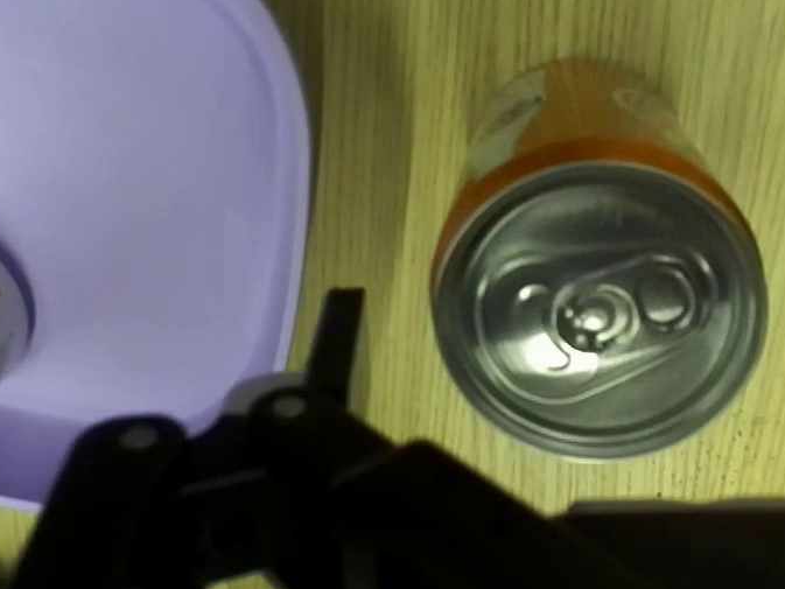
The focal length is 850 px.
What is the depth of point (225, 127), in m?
0.243
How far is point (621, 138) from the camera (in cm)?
14.0
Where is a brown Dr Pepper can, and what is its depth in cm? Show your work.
Position in the image: (597, 281)
Edges: (445, 361), (716, 181)
Apparent span = √((716 − 445)² + (361 − 181)²) = 325 px
Real span ≈ 5.4 cm
Distance from the camera = focal length × real span ÷ apparent span = 850 × 5.4 ÷ 325 = 14.1 cm
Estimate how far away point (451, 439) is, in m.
0.271
